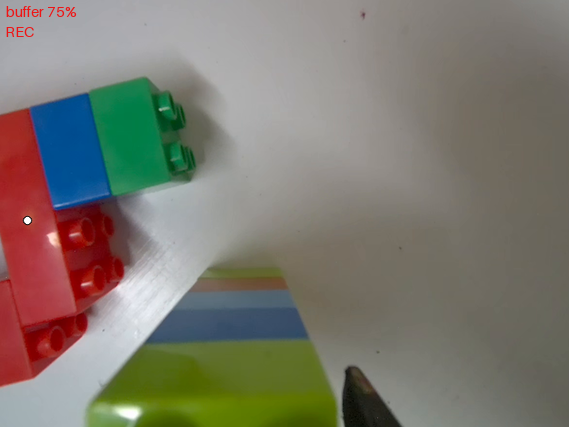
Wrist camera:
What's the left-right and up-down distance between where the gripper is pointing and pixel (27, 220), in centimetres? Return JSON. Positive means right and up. {"right_cm": -7.3, "up_cm": 3.6}
